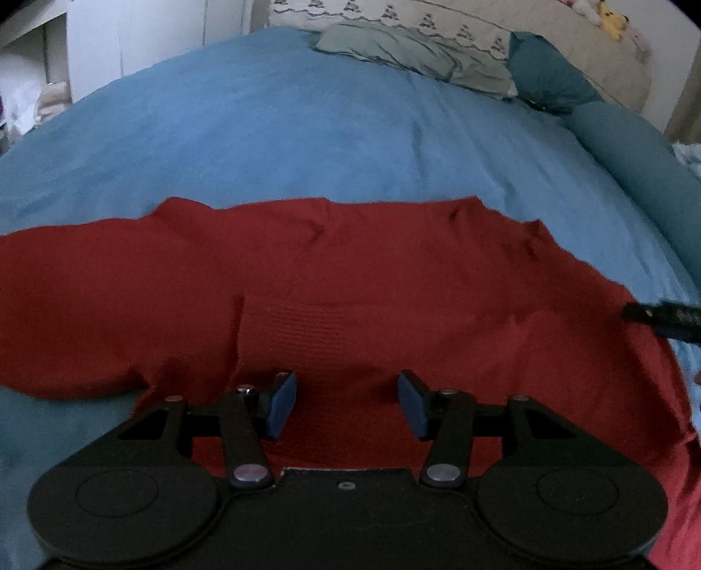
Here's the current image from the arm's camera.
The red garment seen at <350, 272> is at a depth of 8.1 in.
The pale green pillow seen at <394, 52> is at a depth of 30.2 in.
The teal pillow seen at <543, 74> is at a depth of 34.0 in.
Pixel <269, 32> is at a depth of 34.0 in.
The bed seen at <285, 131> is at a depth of 13.1 in.
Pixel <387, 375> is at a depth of 6.4 in.
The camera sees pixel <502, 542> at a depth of 1.6 in.
